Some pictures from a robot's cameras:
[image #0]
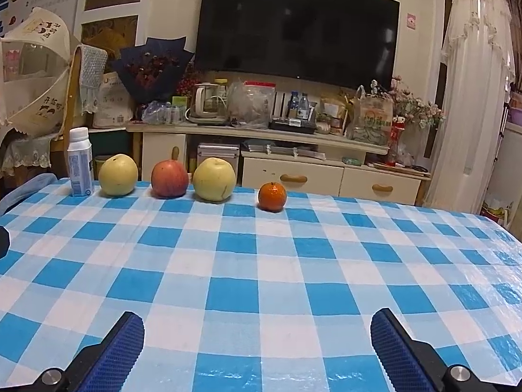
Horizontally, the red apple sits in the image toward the left.
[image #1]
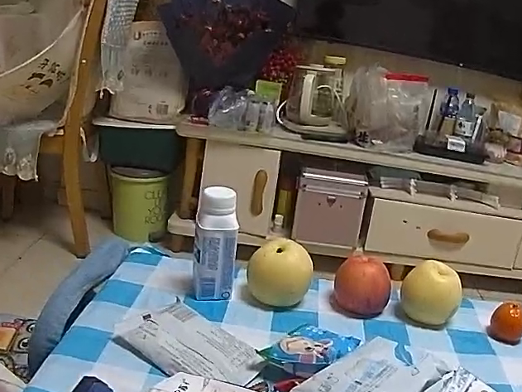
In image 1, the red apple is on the right.
